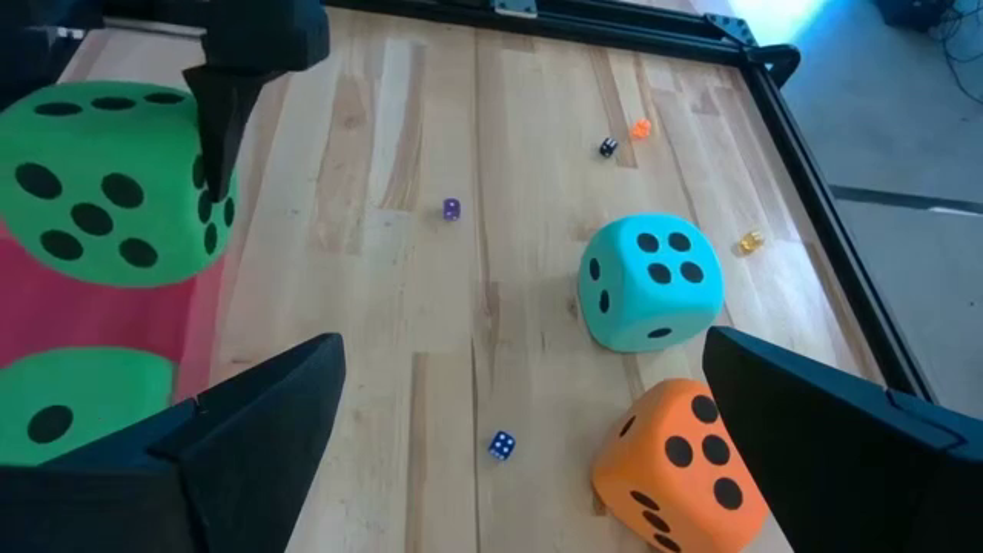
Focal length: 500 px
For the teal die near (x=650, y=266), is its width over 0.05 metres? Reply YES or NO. YES.
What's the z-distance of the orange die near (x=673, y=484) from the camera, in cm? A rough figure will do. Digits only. 27
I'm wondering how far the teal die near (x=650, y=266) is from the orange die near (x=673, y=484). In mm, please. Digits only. 141
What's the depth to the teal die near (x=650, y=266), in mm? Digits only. 343
